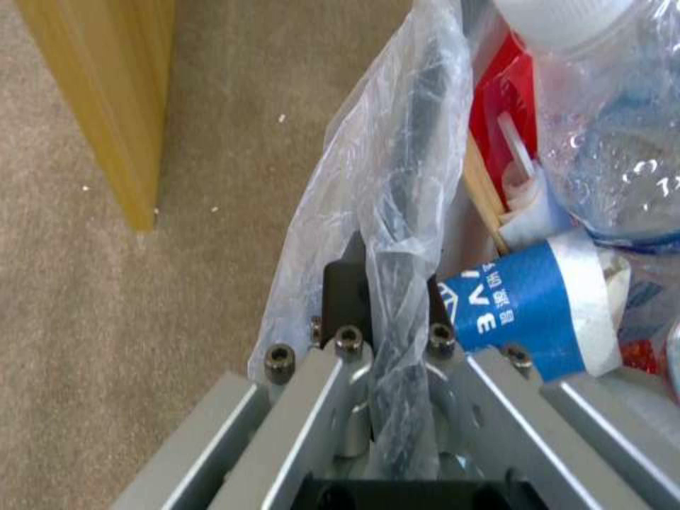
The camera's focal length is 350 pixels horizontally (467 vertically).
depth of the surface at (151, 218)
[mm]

That's 428 mm.

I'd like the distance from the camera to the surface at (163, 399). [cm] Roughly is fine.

38 cm, roughly.

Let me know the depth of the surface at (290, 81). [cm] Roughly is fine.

About 56 cm from the camera.

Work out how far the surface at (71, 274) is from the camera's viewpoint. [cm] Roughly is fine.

It's roughly 40 cm from the lens.

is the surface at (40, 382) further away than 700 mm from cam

No

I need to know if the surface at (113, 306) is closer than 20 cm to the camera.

No

